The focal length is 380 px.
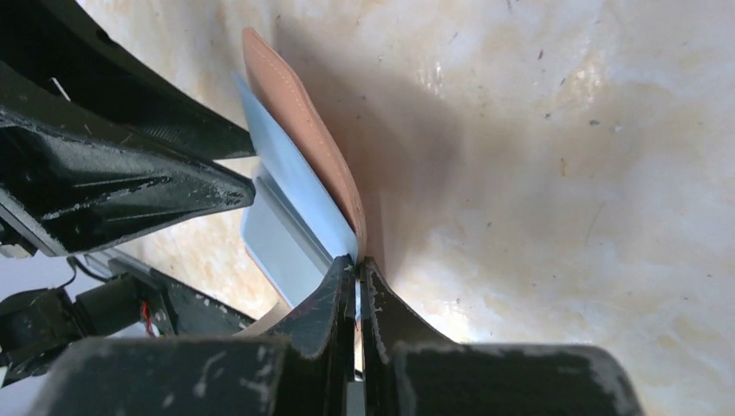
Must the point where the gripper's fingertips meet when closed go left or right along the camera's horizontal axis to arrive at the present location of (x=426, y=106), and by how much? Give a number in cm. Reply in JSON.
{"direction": "right", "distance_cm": 2.6}

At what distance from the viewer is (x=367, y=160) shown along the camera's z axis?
16.7 cm

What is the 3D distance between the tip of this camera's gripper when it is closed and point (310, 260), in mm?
53

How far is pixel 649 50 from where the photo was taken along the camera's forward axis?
93 millimetres

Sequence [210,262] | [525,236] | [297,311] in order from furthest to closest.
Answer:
[210,262]
[525,236]
[297,311]

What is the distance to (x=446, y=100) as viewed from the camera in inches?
5.23

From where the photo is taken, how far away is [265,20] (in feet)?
0.586

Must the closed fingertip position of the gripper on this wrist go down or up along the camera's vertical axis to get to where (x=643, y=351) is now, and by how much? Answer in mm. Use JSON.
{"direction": "down", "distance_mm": 24}

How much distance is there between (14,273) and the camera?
62.4cm

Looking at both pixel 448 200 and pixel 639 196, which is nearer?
pixel 639 196

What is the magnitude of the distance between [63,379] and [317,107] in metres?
0.157

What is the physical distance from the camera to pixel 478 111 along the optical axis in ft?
0.416

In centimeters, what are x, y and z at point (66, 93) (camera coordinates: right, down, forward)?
(-13.3, -5.2, 16.3)

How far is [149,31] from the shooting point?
256 mm

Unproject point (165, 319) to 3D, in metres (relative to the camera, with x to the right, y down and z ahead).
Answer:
(-0.237, 0.128, 0.437)

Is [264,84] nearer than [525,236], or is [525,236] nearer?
[525,236]

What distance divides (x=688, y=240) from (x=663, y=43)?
5.2 cm

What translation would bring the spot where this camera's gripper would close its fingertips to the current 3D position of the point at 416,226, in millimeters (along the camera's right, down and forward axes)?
(25, -14, 12)

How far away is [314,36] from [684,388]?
184 millimetres

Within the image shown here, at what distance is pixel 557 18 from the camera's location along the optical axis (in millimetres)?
103

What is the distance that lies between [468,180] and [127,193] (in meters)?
0.140

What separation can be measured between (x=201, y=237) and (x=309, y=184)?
0.674 ft

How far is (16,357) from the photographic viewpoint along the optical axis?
364mm

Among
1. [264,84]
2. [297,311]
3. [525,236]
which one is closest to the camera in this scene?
[297,311]

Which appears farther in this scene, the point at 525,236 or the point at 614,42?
the point at 525,236

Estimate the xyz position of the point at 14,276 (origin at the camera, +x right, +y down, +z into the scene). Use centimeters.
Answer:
(-59.6, 11.0, 62.4)

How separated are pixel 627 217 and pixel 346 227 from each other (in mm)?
90
